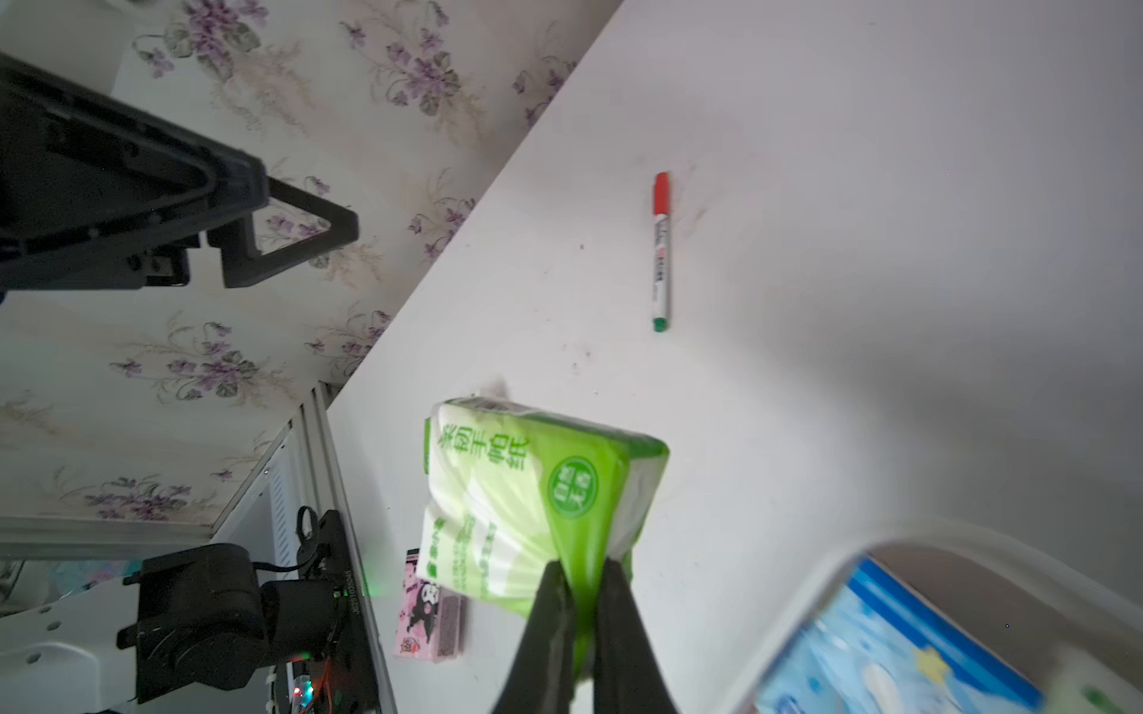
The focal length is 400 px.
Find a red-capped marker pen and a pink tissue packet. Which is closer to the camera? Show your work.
Red-capped marker pen: at (661, 179), depth ≈ 34.6 cm
Pink tissue packet: at (430, 603), depth ≈ 29.8 cm
Comparison: 29.8 < 34.6
Closer to the camera: pink tissue packet
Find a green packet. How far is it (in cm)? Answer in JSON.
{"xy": [542, 484], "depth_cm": 9.3}
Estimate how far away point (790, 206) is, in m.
0.282
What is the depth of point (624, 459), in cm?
8.8
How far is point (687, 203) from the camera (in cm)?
32.9
